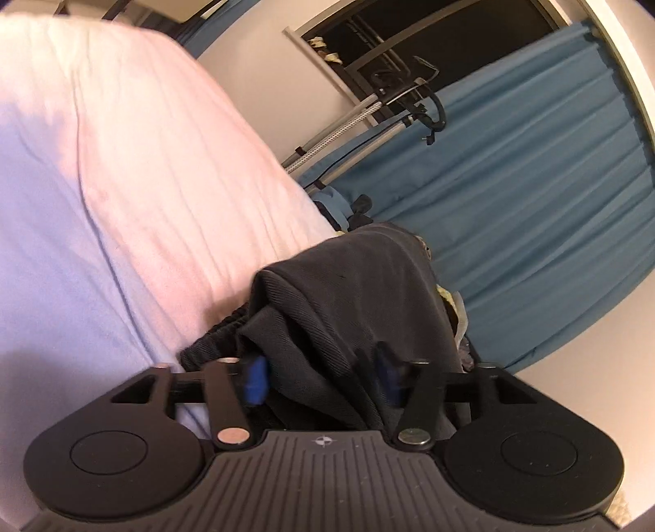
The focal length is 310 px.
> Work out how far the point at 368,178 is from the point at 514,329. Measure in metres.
Approx. 1.25 m.
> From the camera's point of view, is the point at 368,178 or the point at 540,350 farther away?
The point at 540,350.
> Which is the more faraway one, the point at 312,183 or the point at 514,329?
The point at 514,329.
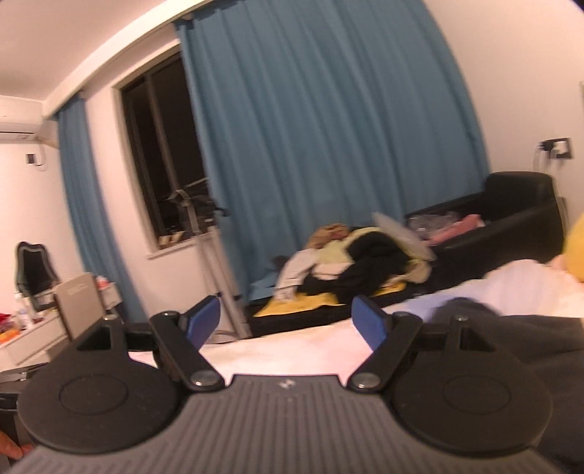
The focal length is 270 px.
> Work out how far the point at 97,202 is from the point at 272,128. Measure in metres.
Approx. 1.46 m.
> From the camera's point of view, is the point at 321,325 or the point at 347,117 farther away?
The point at 347,117.
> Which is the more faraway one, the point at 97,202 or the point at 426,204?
The point at 97,202.
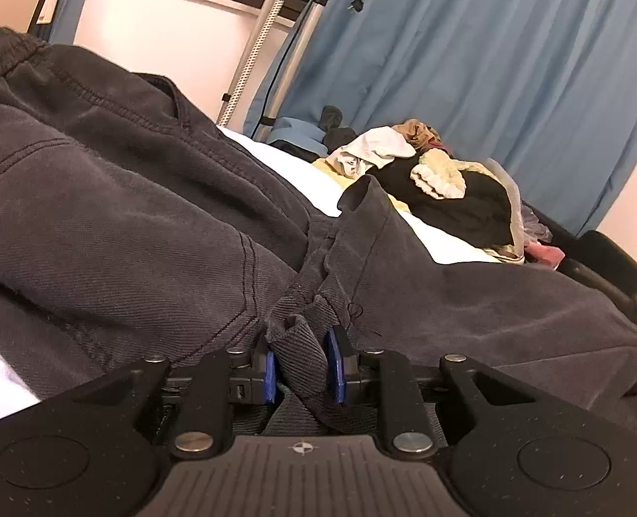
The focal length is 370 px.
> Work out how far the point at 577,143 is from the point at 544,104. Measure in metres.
Approx. 0.29 m.
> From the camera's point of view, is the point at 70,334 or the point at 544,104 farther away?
The point at 544,104.
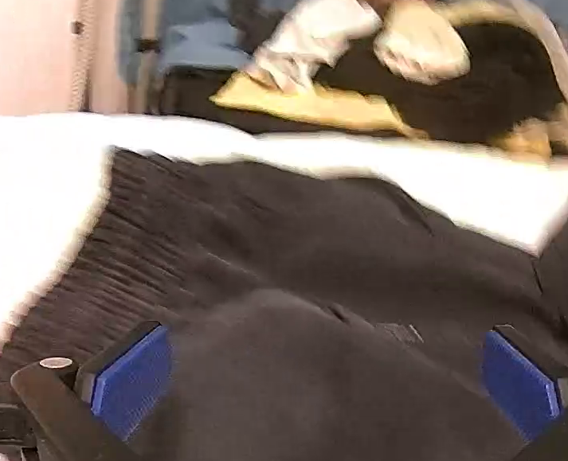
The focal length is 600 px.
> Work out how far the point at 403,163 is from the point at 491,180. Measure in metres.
Approx. 0.08 m.
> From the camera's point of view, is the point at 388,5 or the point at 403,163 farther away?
The point at 388,5.
